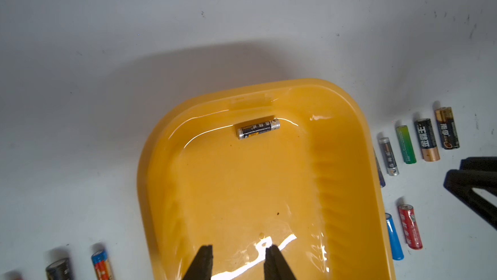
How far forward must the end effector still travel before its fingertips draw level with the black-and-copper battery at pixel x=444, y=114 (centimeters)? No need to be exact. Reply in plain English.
The forward offset of the black-and-copper battery at pixel x=444, y=114 from the gripper's fingertips along the approach axis is 16 cm.
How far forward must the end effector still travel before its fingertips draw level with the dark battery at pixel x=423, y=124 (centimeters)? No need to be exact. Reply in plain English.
The forward offset of the dark battery at pixel x=423, y=124 from the gripper's fingertips along the approach axis is 15 cm.
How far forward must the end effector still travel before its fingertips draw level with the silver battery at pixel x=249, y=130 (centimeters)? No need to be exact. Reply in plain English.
The forward offset of the silver battery at pixel x=249, y=130 from the gripper's fingertips along the approach axis is 10 cm.
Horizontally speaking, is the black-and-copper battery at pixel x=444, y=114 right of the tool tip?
yep
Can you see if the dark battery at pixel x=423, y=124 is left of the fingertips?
nope
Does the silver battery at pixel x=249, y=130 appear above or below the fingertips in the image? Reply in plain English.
In the image, the silver battery at pixel x=249, y=130 is above the fingertips.
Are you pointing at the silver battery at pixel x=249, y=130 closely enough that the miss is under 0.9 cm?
nope
